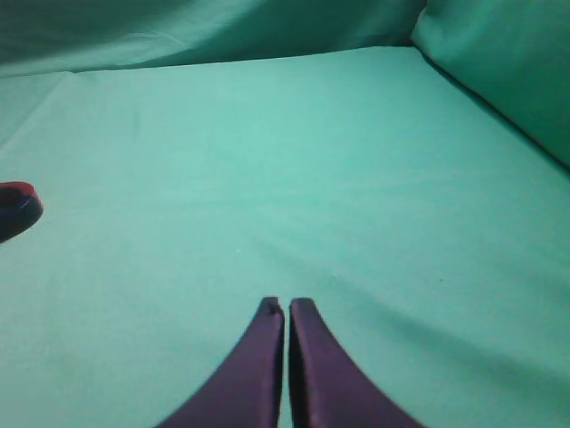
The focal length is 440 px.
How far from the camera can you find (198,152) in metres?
0.463

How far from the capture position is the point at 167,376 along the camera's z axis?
0.853 feet

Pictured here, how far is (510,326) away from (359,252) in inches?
4.26

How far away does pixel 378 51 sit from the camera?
655 mm

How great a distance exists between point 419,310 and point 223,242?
15.6 centimetres

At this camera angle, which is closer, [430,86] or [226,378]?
[226,378]

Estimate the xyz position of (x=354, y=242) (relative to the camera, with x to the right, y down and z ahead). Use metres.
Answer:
(0.052, 0.035, 0.337)

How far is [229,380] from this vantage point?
0.249 feet

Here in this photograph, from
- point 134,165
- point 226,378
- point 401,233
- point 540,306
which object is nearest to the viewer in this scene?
point 226,378

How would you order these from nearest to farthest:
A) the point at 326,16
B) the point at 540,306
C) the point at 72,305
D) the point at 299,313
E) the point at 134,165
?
the point at 299,313 < the point at 540,306 < the point at 72,305 < the point at 134,165 < the point at 326,16

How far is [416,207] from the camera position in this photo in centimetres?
36.5

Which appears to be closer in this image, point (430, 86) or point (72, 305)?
point (72, 305)

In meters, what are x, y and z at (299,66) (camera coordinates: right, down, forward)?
(0.018, -0.191, 0.636)

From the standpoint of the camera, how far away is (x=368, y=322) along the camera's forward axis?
27.9 cm

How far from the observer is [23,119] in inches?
22.32

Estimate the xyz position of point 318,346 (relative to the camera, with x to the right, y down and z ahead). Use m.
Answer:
(0.006, 0.030, 0.088)

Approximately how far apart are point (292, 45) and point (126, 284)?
0.495m

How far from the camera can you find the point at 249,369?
0.260 feet

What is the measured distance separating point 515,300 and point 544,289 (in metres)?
0.023

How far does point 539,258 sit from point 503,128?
187 mm

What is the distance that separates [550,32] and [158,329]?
39.6cm

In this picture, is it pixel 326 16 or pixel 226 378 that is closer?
pixel 226 378

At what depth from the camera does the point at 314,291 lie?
0.993 feet
